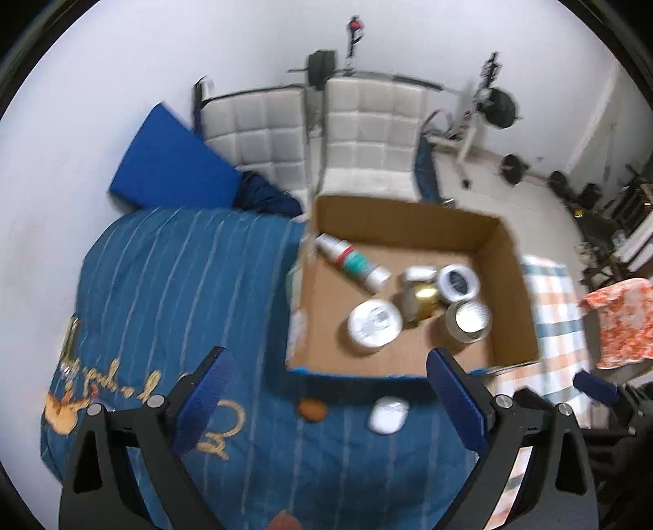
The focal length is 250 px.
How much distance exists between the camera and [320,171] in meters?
1.00

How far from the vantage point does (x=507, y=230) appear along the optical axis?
32.9 cm

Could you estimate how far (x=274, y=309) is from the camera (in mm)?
373

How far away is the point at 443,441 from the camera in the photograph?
279mm

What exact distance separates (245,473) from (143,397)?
20.1cm

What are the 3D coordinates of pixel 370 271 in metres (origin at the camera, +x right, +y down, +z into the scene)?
(0.064, -0.007, 0.373)

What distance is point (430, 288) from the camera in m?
0.33

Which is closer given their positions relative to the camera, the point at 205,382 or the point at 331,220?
the point at 205,382

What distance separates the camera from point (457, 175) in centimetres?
166.9

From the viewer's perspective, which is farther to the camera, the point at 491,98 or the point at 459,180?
the point at 459,180

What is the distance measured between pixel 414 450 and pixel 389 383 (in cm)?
11.3

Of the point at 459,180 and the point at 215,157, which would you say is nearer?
the point at 215,157

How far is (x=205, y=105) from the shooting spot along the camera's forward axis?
0.62 m

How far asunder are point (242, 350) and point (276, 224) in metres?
0.23

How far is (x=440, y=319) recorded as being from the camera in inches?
13.99

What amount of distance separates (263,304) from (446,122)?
2072mm

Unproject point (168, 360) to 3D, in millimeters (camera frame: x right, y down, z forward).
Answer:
(-253, 133, 321)
